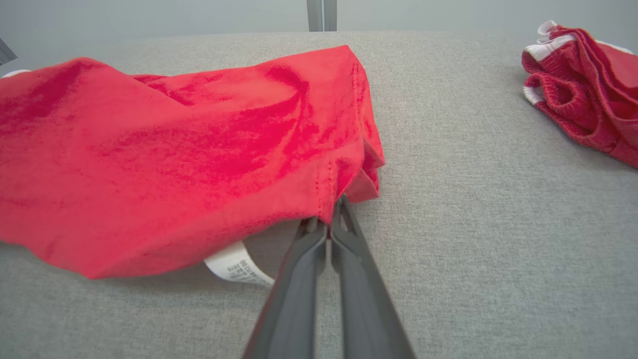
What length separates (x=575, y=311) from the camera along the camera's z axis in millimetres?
140

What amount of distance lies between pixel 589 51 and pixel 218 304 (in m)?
0.35

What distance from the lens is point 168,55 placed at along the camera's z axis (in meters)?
0.35

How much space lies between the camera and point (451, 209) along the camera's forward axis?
0.581 feet

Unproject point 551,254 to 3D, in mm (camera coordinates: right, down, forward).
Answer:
(152, 49, 158)

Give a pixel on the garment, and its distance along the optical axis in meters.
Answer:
(147, 150), 0.203 meters

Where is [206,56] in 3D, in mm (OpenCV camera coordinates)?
(-149, -164, 333)

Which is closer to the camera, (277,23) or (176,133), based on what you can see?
(176,133)

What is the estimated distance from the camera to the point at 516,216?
0.565 feet

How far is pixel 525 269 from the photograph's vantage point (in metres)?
0.15

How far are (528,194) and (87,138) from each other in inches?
14.11

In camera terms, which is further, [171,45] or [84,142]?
[171,45]

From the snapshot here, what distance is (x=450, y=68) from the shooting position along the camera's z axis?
0.29 m

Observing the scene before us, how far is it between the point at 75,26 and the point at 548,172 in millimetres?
1094

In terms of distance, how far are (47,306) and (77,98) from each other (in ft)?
0.59

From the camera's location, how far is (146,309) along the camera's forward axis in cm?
15.5

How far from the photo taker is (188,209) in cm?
17.8

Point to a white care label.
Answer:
[236,264]

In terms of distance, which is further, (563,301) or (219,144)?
(219,144)
